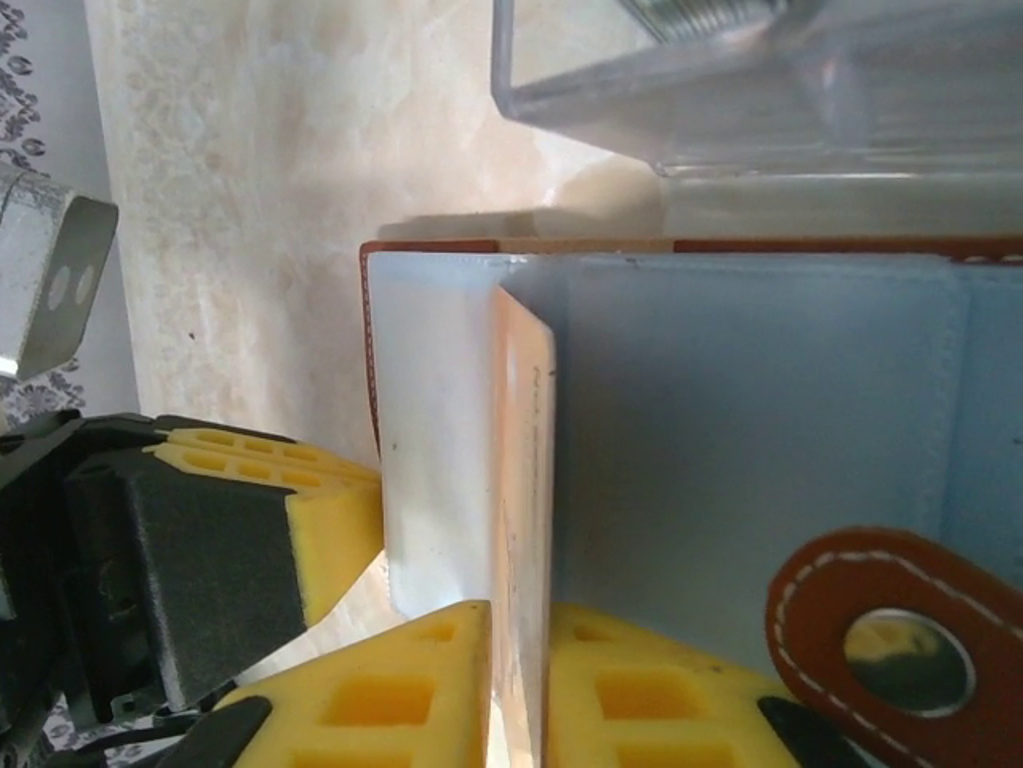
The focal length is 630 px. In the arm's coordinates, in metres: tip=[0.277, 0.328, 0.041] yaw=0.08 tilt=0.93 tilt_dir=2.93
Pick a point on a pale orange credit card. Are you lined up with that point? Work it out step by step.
Pale orange credit card: at (523, 464)
Going straight down, the gripper lands at: (601, 588)
Error right in the picture: about 0.008 m (as if seen from straight overhead; perspective puts the point's pixel left of the landing spot)
Error up in the picture: about 0.029 m
Picture right, in the arm's axes = (cos(yaw), sin(yaw)) = (cos(0.08), sin(0.08)) = (0.997, 0.080)
Picture up, in the arm's axes = (-sin(yaw), cos(yaw)) = (-0.080, 0.997)
Move = error right * picture right + error up * picture up = 0.008 * (0.997, 0.080) + 0.029 * (-0.080, 0.997) = (0.006, 0.030) m
New position = tip + move = (0.277, 0.328) + (0.006, 0.030) = (0.283, 0.358) m
Distance to move = sqrt(0.006^2 + 0.030^2) = 0.031 m
Lined up (within 0.02 m)? 0.031 >= 0.02, so no
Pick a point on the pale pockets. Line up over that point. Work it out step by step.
Pale pockets: at (736, 416)
Going straight down, the gripper lands at: (601, 588)
Error right in the picture: about 0.021 m
Error up in the picture: about 0.033 m
Picture right, in the arm's axes = (cos(yaw), sin(yaw)) = (cos(0.08), sin(0.08)) = (0.997, 0.080)
Picture up, in the arm's axes = (-sin(yaw), cos(yaw)) = (-0.080, 0.997)
Move = error right * picture right + error up * picture up = 0.021 * (0.997, 0.080) + 0.033 * (-0.080, 0.997) = (0.018, 0.035) m
New position = tip + move = (0.277, 0.328) + (0.018, 0.035) = (0.295, 0.363) m
Distance to move = sqrt(0.018^2 + 0.035^2) = 0.039 m
Lined up already (within 0.02 m)? 0.039 >= 0.02, so no
